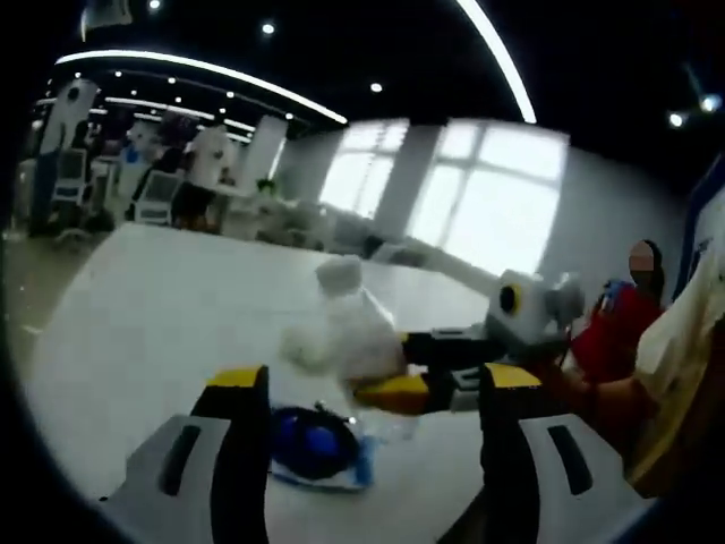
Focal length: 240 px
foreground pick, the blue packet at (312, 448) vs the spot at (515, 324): the spot at (515, 324)
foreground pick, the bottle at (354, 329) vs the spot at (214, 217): the bottle at (354, 329)
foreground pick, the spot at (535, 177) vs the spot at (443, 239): the spot at (535, 177)
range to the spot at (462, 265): 2.51 metres
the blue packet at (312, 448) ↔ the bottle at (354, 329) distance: 0.21 metres
